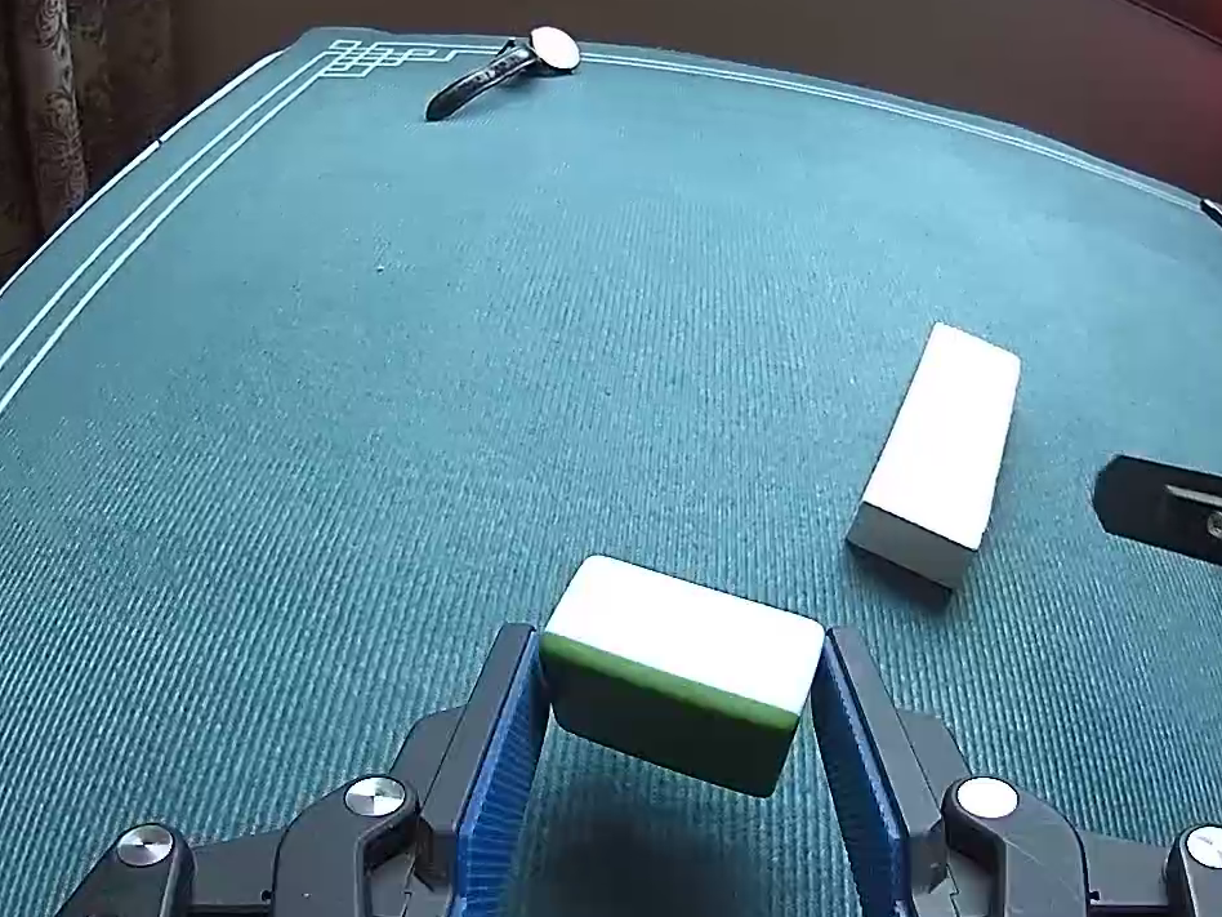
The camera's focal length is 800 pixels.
Find the true width of the tile at 678,686. Use inches.
1.5 inches

How far back from the lens is the tile at 678,686 (inches)?
It's 4.1 inches away.

Can you tell how far the tabletop at 284,466 is from the camera (inches)?
About 6.8 inches from the camera.

